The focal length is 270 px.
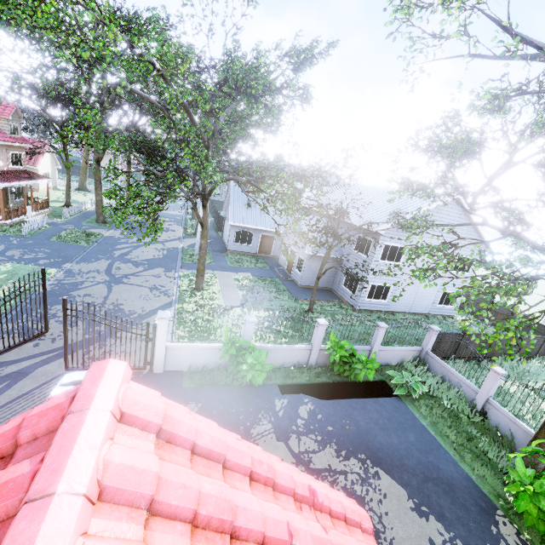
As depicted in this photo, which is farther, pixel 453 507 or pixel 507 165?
pixel 507 165

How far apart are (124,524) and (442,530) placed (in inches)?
379

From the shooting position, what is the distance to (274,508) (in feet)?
8.66

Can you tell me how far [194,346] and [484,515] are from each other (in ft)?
34.6

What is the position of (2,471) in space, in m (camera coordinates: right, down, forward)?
(-1.72, 1.27, 1.74)

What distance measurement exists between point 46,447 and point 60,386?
7.86 metres

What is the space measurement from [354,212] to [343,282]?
18.7ft

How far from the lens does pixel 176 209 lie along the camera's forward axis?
48.2 metres

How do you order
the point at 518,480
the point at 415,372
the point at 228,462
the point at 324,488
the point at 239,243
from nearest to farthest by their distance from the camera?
1. the point at 228,462
2. the point at 324,488
3. the point at 518,480
4. the point at 415,372
5. the point at 239,243

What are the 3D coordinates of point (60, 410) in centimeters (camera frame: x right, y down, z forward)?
(-162, 105, 208)

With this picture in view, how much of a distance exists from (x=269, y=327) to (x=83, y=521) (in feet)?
45.7

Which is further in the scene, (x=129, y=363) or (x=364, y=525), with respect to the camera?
(x=129, y=363)

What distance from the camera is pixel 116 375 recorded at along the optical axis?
2334 mm

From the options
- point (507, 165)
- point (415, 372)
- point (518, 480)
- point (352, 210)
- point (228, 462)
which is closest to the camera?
point (228, 462)

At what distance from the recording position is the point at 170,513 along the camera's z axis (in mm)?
1872

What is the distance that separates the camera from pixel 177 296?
17.0 m

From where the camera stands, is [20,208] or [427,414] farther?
[20,208]

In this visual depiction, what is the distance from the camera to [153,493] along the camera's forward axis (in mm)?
1825

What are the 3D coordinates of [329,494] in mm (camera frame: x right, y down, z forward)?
(787, 3037, 3730)

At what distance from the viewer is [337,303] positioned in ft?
69.7

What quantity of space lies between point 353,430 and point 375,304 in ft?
38.9

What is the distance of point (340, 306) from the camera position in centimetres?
2072

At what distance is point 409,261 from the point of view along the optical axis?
19781mm
